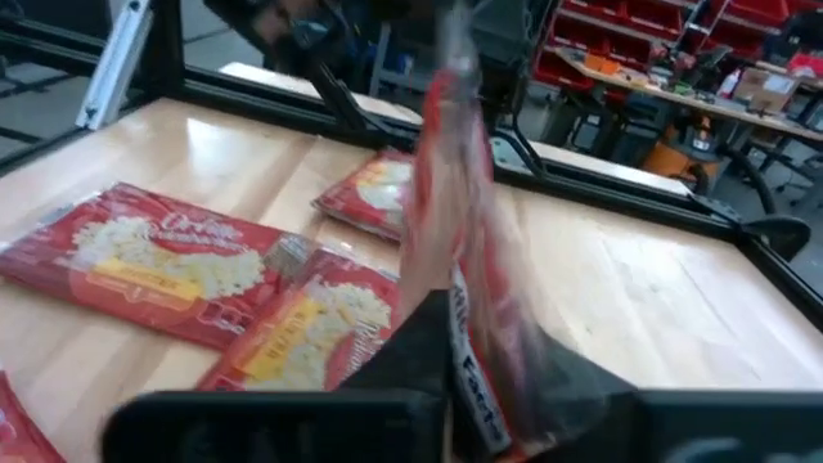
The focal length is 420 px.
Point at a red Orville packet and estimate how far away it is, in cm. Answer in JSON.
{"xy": [178, 268], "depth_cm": 25.1}
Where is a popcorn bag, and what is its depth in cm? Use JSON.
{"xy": [530, 403], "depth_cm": 6.1}
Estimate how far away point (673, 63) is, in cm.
282.1
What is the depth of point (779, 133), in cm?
281.4
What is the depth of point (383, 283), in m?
0.283
